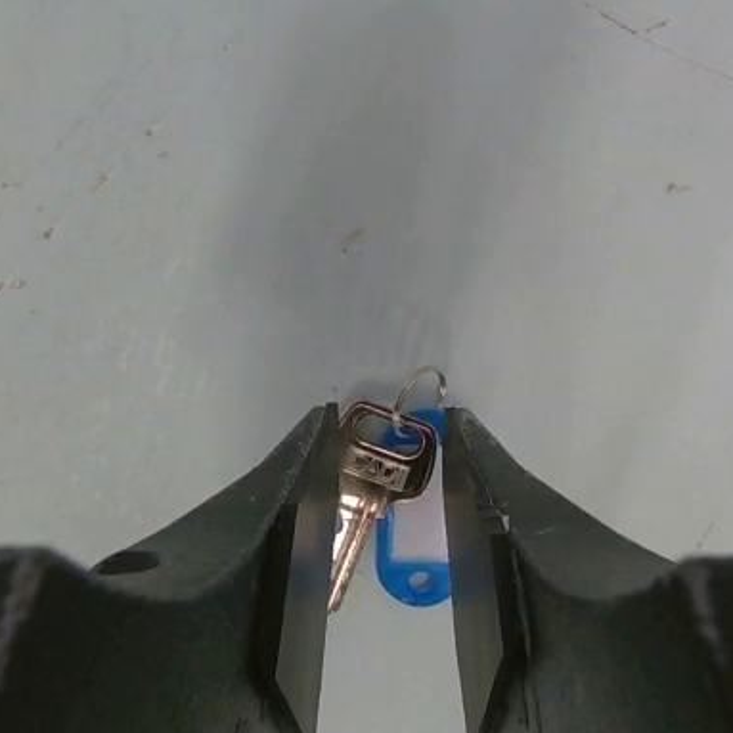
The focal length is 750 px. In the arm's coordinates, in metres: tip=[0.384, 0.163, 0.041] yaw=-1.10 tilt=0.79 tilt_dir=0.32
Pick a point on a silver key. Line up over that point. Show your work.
Silver key: at (379, 477)
Going straight down, the gripper lands at: (375, 401)
Offset right in the image ≈ 0.000 m
Offset up in the image ≈ -0.017 m
Image right, in the arm's axes = (cos(yaw), sin(yaw)) = (cos(-1.10), sin(-1.10)) = (0.454, -0.891)
Image up, in the arm's axes = (-sin(yaw), cos(yaw)) = (0.891, 0.454)
Move = offset right · image right + offset up · image up = 0.000 · (0.454, -0.891) + (-0.017) · (0.891, 0.454) = (-0.015, -0.008) m
Goal = tip + move = (0.384, 0.163) + (-0.015, -0.008) = (0.369, 0.155) m
Distance to move = √((-0.015)² + (-0.008)²) = 0.017 m
Lined up before the move (within 0.02 m)? 0.017 < 0.02, so yes
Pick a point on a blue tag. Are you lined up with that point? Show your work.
Blue tag: at (414, 565)
Going straight down, the gripper lands at: (375, 401)
Offset right in the image ≈ 0.009 m
Offset up in the image ≈ -0.042 m
Image right, in the arm's axes = (cos(yaw), sin(yaw)) = (cos(-1.10), sin(-1.10)) = (0.454, -0.891)
Image up, in the arm's axes = (-sin(yaw), cos(yaw)) = (0.891, 0.454)
Move = offset right · image right + offset up · image up = 0.009 · (0.454, -0.891) + (-0.042) · (0.891, 0.454) = (-0.033, -0.027) m
Goal = tip + move = (0.384, 0.163) + (-0.033, -0.027) = (0.351, 0.136) m
Distance to move = √((-0.033)² + (-0.027)²) = 0.043 m
Lined up (within 0.02 m)? 0.043 ≥ 0.02, so no
